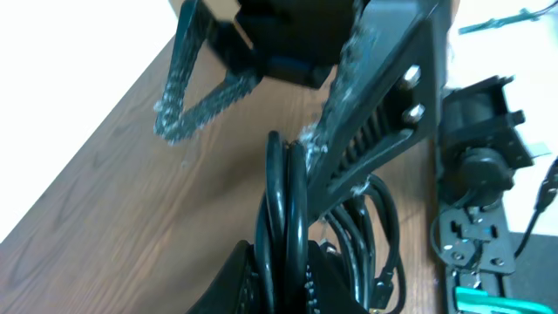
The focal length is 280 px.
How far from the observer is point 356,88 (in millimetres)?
90

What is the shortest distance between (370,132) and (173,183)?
0.47 metres

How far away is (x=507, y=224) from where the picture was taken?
1.052ft

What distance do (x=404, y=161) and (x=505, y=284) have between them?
0.20 meters

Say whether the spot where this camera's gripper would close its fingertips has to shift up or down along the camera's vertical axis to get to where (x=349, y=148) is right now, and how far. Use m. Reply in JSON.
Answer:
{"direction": "up", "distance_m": 0.037}

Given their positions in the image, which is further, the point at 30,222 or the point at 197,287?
the point at 30,222

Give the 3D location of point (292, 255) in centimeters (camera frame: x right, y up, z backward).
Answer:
(0.3, -2.6, -7.6)

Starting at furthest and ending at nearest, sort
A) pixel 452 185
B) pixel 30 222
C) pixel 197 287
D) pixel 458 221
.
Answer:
1. pixel 30 222
2. pixel 197 287
3. pixel 458 221
4. pixel 452 185

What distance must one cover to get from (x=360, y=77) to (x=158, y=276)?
1.430 ft

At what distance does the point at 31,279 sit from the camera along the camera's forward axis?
466mm

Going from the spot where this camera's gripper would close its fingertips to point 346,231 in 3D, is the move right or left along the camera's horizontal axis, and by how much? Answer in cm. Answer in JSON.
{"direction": "right", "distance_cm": 3.5}

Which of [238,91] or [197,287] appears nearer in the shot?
[238,91]

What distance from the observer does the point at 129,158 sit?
1.955ft

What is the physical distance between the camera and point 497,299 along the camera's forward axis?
0.28 metres

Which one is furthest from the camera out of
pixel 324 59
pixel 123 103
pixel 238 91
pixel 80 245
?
pixel 123 103

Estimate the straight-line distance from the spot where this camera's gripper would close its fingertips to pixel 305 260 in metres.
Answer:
0.02

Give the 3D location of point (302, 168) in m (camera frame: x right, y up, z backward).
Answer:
(0.007, -0.004, -0.091)

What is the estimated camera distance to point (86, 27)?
0.66 meters

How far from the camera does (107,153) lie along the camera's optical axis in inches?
24.66

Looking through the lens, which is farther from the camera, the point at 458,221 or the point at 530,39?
the point at 530,39

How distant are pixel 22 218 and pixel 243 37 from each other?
656 mm

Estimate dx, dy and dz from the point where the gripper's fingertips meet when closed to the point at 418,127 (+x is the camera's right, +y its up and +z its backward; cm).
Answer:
(5.7, 4.6, -1.9)

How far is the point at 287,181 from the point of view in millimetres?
91

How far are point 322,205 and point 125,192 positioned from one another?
1.760 feet

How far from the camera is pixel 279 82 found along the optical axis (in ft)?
2.08

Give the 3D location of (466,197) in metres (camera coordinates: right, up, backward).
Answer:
(0.202, -0.044, -0.305)

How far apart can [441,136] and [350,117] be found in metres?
0.24
